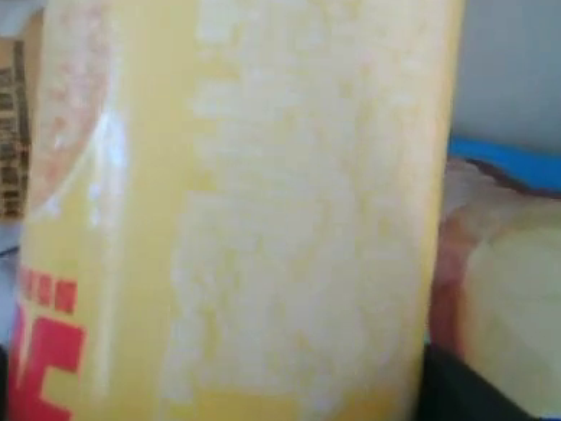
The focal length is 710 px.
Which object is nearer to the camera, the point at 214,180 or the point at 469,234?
the point at 214,180

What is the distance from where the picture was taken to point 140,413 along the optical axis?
8.1cm

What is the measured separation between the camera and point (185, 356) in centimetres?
8.1

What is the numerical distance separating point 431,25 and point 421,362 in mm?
46

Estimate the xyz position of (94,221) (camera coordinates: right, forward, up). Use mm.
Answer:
(-23, 85, -1)

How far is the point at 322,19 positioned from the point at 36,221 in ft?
0.149

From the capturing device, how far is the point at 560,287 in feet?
0.468

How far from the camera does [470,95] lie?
7.11 inches

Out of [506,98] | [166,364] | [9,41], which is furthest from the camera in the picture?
[506,98]

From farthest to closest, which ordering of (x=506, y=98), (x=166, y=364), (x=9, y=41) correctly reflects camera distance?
(x=506, y=98), (x=9, y=41), (x=166, y=364)

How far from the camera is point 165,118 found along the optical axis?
8.3 cm

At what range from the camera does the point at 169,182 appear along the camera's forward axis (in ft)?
0.271

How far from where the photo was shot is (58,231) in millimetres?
89

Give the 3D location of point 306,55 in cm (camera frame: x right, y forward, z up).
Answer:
(0.3, 8.5, 1.8)

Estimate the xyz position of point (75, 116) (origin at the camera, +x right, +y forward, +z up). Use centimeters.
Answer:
(-2.6, 8.8, 1.2)

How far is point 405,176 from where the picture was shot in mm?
94

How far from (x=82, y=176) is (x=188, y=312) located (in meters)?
0.022

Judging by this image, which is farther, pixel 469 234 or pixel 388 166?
pixel 469 234

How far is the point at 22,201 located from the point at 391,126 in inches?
3.08

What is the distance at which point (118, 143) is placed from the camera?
0.277ft

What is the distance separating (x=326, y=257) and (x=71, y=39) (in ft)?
0.140
